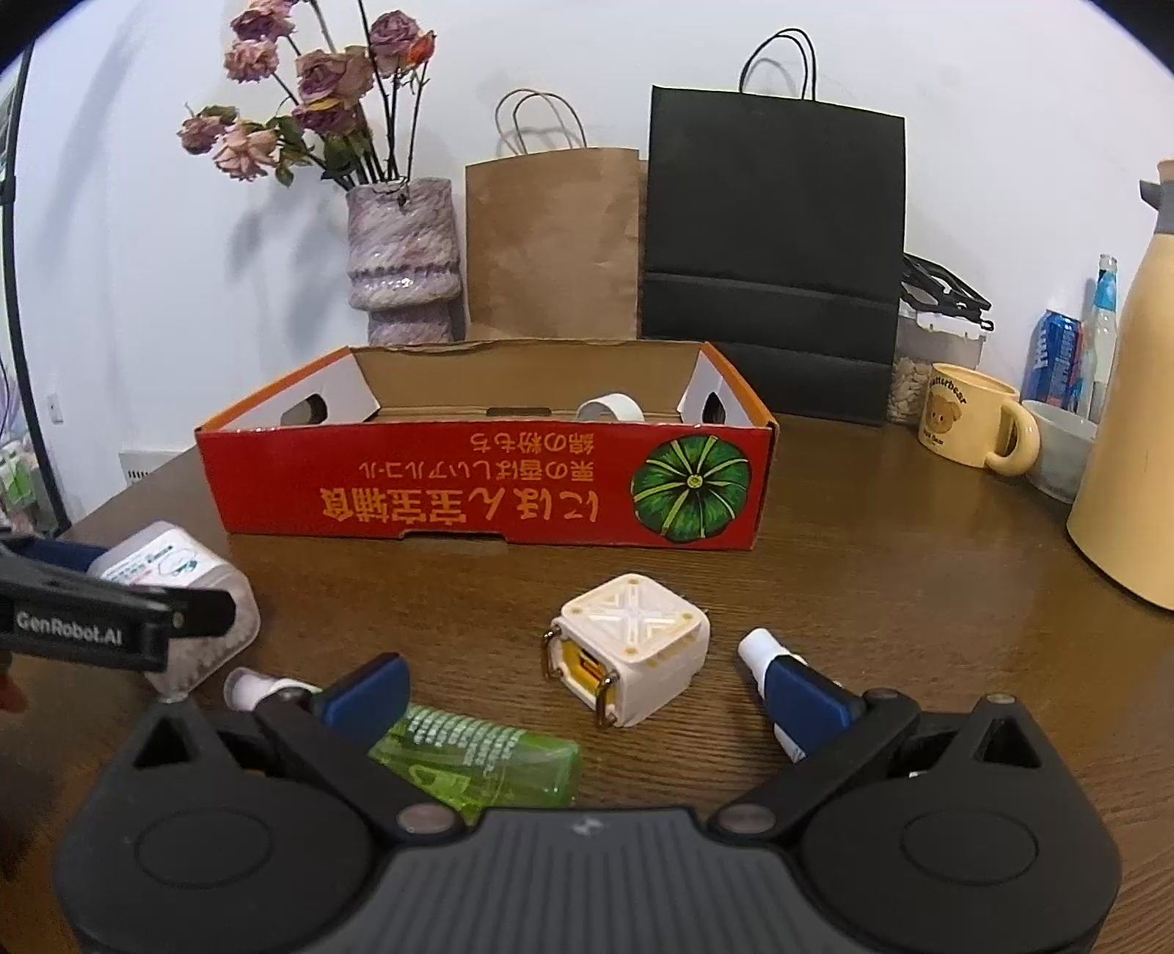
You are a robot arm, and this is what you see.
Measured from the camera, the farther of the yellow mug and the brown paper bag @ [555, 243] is the brown paper bag.
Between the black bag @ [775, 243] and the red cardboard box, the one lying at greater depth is the black bag.
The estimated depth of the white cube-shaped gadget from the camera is 16.9 centimetres.
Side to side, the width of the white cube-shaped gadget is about 5.2 centimetres.
